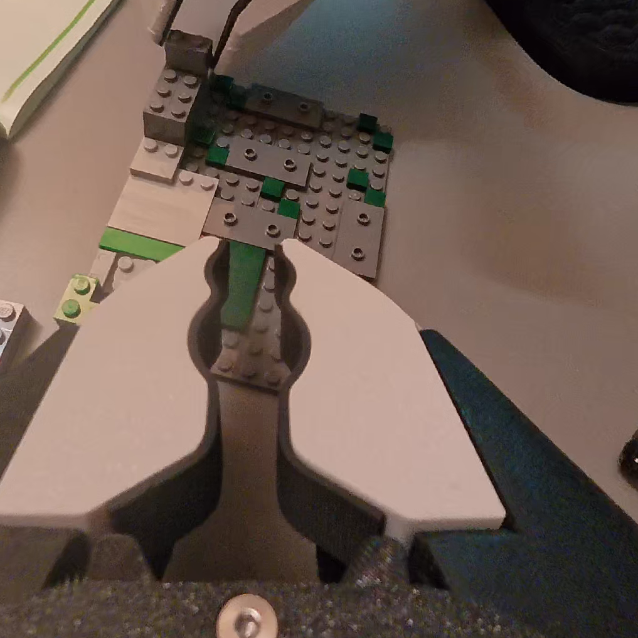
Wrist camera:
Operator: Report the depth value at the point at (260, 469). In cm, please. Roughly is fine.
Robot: 16 centimeters
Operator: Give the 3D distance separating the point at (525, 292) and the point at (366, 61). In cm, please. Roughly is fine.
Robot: 13 centimeters
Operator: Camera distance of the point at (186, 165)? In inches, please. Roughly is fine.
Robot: 7 inches
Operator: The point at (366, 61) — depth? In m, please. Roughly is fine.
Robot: 0.24 meters
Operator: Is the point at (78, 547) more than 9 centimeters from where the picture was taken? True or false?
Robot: false
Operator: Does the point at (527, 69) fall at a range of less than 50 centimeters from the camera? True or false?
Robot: true
